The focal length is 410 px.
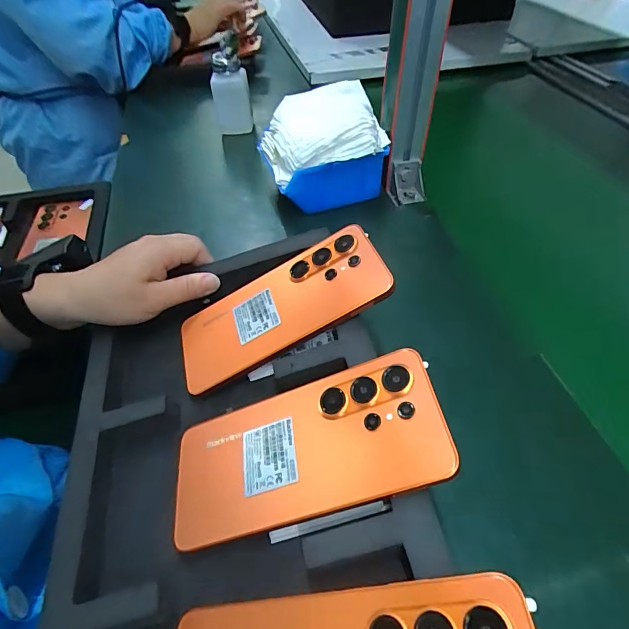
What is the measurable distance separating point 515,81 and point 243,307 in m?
0.90

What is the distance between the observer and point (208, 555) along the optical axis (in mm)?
237

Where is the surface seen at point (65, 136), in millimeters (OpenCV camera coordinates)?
(-550, -395, 898)

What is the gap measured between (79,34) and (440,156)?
2.921ft

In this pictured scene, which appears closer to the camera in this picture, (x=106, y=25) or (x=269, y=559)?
(x=269, y=559)

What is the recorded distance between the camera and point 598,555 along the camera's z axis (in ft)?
0.81

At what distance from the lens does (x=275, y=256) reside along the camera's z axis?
0.35 m

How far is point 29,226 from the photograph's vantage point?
0.57 m

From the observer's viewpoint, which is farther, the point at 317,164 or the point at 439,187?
the point at 439,187

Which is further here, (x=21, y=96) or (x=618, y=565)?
(x=21, y=96)

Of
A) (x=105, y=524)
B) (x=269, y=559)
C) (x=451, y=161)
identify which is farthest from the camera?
(x=451, y=161)

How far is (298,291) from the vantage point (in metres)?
0.31

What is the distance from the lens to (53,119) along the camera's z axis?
2.884 feet

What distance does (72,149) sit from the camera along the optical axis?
916mm

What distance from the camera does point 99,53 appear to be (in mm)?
728

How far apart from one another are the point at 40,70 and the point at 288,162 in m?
0.72

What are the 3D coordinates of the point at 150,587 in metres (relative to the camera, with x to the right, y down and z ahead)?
(-0.087, 0.144, 0.214)

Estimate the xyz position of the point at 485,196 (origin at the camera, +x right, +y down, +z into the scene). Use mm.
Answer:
(528, -366, 1256)

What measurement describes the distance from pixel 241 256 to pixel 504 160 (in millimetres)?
1044

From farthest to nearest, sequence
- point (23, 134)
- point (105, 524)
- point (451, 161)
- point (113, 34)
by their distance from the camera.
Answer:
point (451, 161) > point (23, 134) > point (113, 34) > point (105, 524)

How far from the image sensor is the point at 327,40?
3.292 feet

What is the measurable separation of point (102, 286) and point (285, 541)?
228 mm

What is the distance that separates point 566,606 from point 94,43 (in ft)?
3.17
